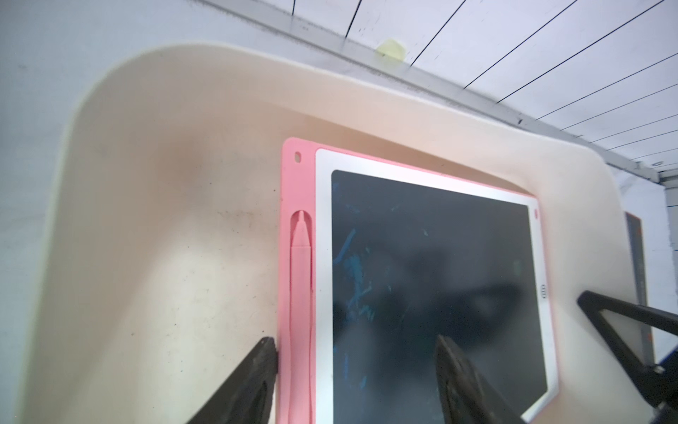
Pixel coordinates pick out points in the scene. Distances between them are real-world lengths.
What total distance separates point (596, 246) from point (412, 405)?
8.05 inches

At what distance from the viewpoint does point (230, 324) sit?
14.5 centimetres

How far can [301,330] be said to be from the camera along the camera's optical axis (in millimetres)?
103

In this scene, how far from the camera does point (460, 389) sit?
0.072 meters

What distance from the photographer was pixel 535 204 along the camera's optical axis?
236 mm

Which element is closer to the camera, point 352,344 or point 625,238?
point 352,344

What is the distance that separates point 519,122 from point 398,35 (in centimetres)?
19.6

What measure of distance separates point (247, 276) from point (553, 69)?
1.122 ft

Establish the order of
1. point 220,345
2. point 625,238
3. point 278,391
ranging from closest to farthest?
1. point 278,391
2. point 220,345
3. point 625,238

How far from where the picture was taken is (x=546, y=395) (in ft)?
0.703

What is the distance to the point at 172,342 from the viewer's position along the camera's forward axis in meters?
0.133

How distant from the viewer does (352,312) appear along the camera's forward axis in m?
0.119

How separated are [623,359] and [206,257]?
323 mm

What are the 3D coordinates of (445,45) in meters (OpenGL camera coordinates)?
(0.093, 0.151, -0.230)

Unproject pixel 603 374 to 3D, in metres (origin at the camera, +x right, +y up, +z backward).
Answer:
(0.215, -0.128, -0.201)

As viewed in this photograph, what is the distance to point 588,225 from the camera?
0.680 ft

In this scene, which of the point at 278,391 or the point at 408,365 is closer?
the point at 278,391

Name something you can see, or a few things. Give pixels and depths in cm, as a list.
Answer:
- pink stylus (302, 264): 10.6 cm
